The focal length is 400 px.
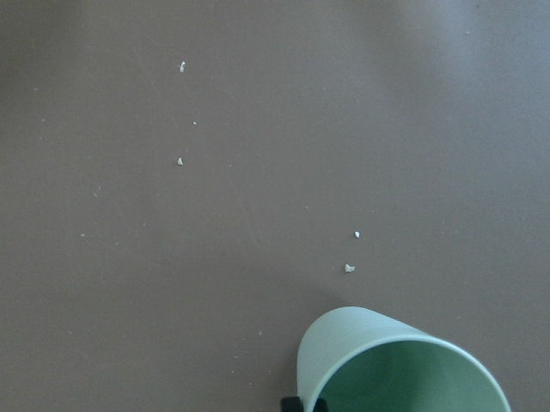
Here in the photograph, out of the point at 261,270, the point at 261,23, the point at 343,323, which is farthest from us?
the point at 261,23

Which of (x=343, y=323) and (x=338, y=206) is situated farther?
(x=338, y=206)

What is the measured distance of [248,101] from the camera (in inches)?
9.75

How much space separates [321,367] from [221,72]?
18.0 cm

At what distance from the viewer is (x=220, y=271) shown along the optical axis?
0.752 ft

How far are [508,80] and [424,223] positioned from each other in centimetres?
11.8

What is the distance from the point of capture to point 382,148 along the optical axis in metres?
0.251

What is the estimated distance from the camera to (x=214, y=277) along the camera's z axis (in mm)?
228

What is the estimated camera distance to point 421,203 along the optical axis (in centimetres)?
24.8

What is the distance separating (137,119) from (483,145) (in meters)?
0.219

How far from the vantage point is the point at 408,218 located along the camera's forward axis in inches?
9.67

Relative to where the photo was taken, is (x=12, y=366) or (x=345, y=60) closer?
(x=12, y=366)

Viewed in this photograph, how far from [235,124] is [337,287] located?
116mm

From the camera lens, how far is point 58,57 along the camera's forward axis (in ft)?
0.788

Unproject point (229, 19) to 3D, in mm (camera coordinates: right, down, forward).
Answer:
(-30, -121, 255)

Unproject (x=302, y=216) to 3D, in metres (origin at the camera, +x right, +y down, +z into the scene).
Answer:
(0.016, 0.005, 0.239)

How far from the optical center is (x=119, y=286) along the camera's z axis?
0.222 m

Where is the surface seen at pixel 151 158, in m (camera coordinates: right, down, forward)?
(-0.073, -0.030, 0.236)

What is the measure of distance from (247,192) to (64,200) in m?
0.103

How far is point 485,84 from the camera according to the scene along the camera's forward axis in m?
0.266

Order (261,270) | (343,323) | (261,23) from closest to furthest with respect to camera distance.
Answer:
1. (343,323)
2. (261,270)
3. (261,23)

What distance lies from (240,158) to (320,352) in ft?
0.391

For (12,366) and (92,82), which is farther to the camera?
(92,82)
